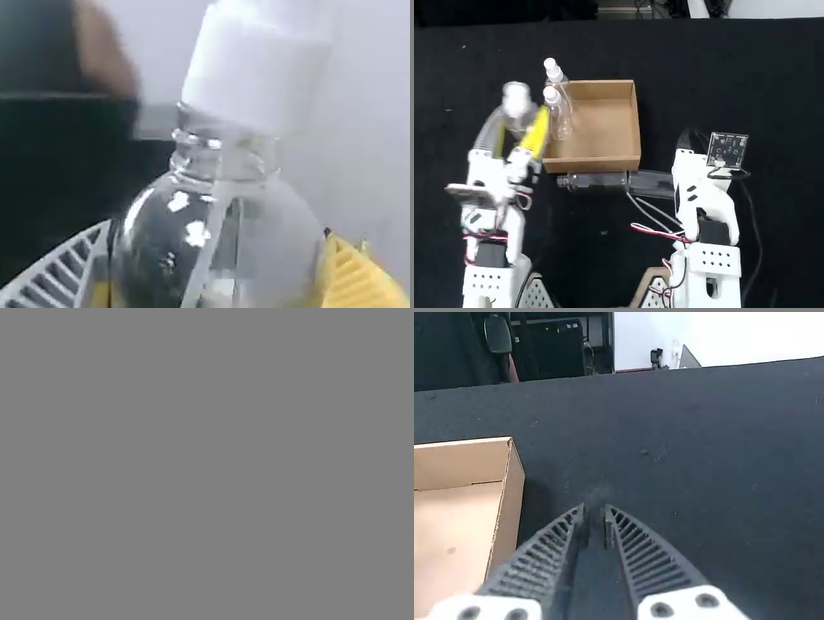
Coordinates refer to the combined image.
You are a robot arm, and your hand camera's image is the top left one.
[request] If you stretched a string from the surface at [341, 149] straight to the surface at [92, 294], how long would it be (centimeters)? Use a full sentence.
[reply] Taking depth into account, the surface at [341, 149] and the surface at [92, 294] are 132.6 centimeters apart.
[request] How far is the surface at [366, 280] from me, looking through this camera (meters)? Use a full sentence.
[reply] From where the picture was taken, the surface at [366, 280] is about 0.112 meters away.
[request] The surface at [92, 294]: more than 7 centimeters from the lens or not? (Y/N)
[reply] Y
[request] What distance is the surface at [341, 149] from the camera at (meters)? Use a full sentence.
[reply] From the lens, the surface at [341, 149] is about 1.392 meters away.
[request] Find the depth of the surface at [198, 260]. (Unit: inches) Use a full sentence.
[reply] The camera sees the surface at [198, 260] at a depth of 4.2 inches.
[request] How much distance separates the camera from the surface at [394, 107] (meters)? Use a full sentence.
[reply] The surface at [394, 107] sits 1.208 meters from the camera.
